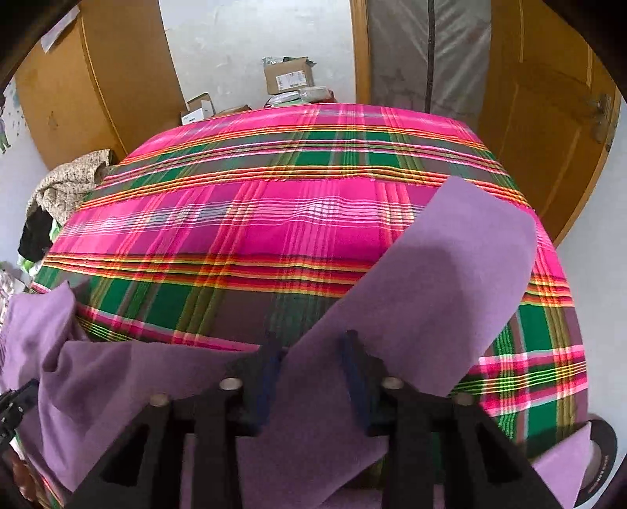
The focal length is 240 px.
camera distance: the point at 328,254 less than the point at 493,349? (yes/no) no
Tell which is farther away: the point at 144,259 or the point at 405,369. the point at 144,259
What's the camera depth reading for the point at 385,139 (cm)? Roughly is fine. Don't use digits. twenty-eight centimetres
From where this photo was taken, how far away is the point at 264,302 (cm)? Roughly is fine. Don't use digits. fifteen centimetres
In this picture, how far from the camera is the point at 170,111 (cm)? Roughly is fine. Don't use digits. ninety centimetres
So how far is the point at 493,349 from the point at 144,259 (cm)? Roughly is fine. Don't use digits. twenty-nine centimetres
